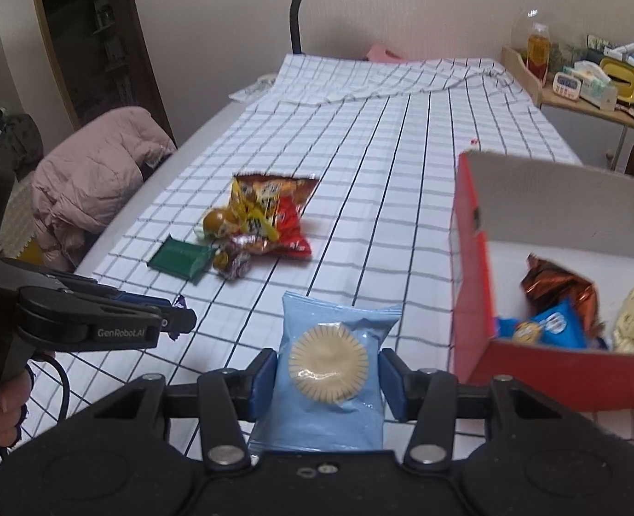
> Seen from the camera, which is farther off, the pink jacket located at 91,178 or the light blue cookie packet located at 329,372?
(a) the pink jacket (b) the light blue cookie packet
a
> How far is the light blue cookie packet located at 329,372 from the cluttered wooden shelf located at 598,110?
(a) 38.4 in (b) 20.6 in
a
> What's the distance between the pink jacket located at 91,178 and pixel 118,107?
(a) 104.3 in (b) 59.9 in (c) 34.4 in (d) 19.8 in
a
> Let me check the distance from pixel 149,37 to pixel 614,184.
(a) 29.3 in (b) 213.5 in (c) 110.1 in (d) 56.8 in
d
> So how much further back is pixel 89,54 than the cluttered wooden shelf located at 598,110, then?
(a) 68.1 in (b) 98.2 in
a
> Say the depth of pixel 614,184.
(a) 10.1 in (b) 14.4 in (c) 7.1 in
a
> How far does the camera sit from pixel 118,107?
(a) 325.5 in (b) 109.4 in (c) 188.7 in
b
